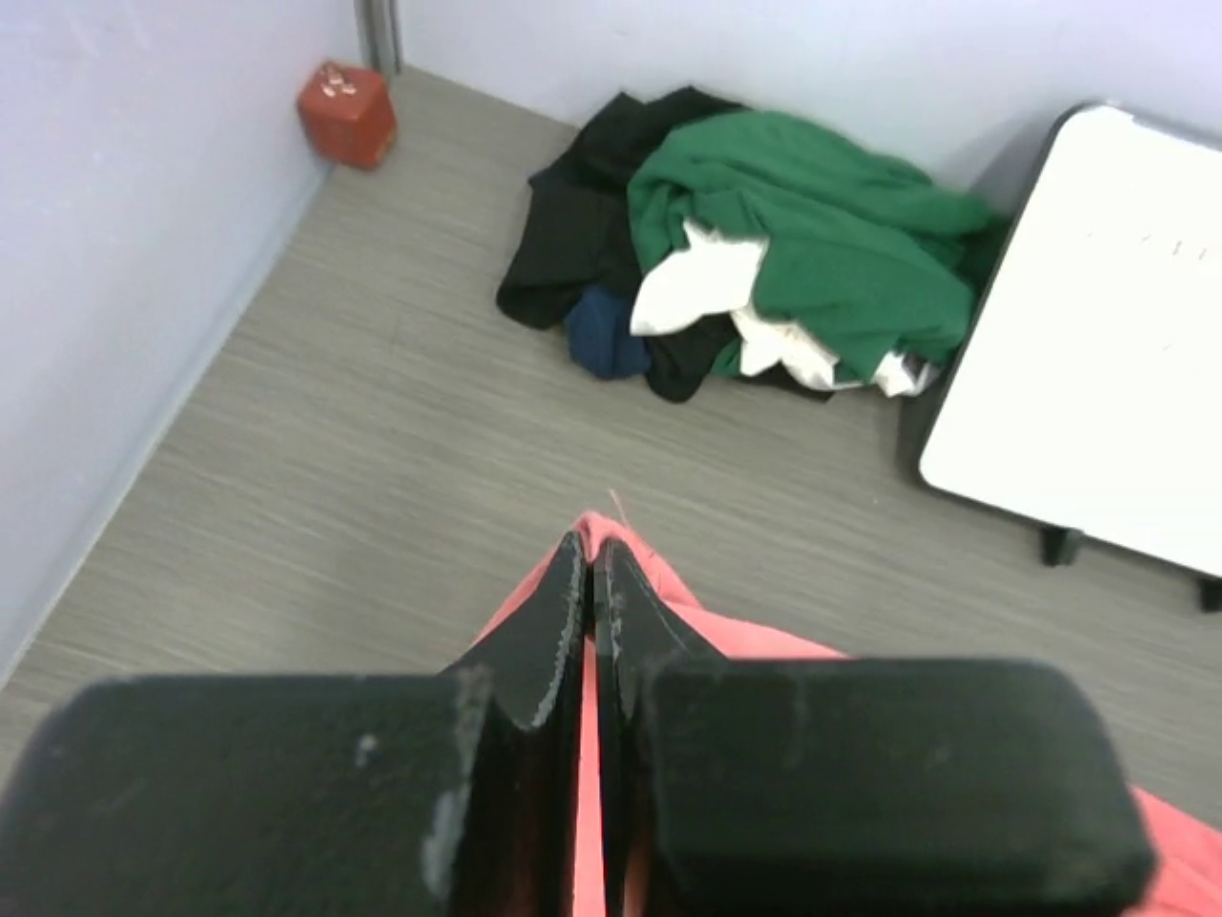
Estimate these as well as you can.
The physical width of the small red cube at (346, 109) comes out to 0.077 metres.
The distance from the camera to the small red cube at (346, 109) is 0.592 metres.
